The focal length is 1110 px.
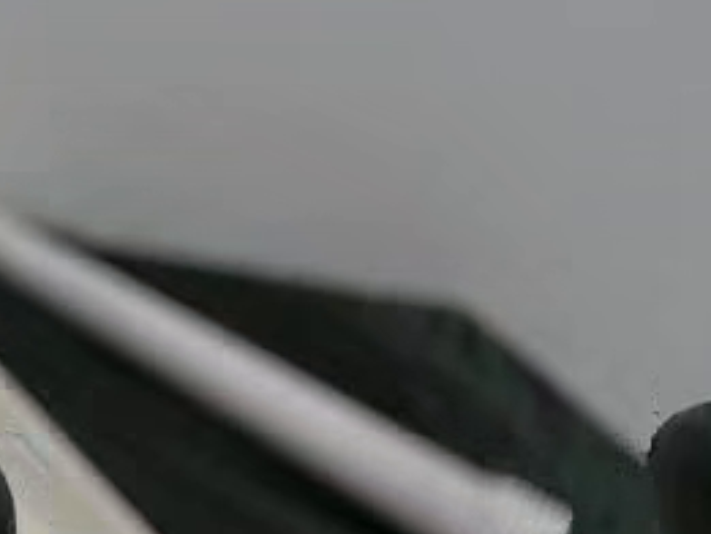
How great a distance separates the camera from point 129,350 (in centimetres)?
51.8

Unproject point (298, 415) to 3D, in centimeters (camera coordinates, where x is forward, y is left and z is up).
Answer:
(49.1, 2.6, -6.6)

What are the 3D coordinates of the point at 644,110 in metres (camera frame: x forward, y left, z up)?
(0.864, -0.211, 0.113)

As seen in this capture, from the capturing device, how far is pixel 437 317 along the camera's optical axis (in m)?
0.805

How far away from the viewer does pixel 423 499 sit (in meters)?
0.471

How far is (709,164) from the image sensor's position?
903 millimetres

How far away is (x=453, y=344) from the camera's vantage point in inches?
30.44

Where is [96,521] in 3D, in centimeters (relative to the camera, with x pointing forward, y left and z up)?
(35.2, 8.5, -8.4)

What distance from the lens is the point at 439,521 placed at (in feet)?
1.536

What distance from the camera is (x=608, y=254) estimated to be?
90.4 cm

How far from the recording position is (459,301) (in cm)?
85.2

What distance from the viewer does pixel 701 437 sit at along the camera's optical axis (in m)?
0.098
